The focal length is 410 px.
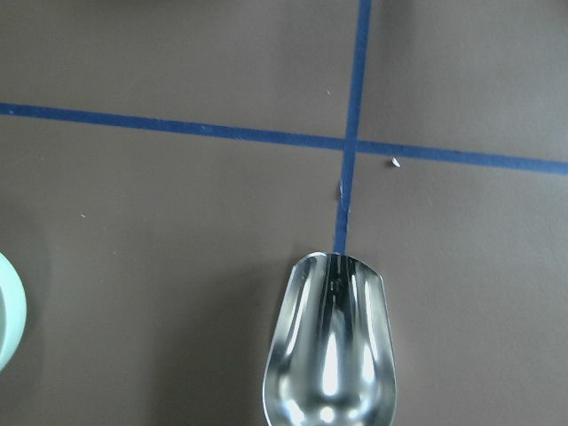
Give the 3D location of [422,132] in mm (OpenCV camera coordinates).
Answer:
(114, -65, 340)

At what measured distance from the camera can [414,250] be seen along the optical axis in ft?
1.106

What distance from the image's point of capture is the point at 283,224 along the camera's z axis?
340 millimetres

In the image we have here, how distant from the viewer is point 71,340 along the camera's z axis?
0.341 m

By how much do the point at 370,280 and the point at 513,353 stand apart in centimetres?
13.2

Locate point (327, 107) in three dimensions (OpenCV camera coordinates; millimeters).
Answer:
(36, -87, 342)

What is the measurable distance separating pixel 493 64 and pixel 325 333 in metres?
0.260

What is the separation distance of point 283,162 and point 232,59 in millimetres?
97

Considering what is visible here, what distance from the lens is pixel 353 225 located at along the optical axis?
0.339m

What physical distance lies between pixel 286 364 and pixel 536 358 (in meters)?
0.206

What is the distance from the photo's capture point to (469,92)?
0.340 m

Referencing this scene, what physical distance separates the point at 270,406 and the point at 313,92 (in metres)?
0.247

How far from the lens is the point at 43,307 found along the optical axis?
342mm

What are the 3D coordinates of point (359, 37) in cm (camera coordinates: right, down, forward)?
(6.3, -14.6, 34.3)

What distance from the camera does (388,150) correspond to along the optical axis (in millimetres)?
340

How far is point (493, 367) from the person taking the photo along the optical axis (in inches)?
13.10

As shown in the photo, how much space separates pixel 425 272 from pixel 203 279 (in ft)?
0.599

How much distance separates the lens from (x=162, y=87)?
34.6cm
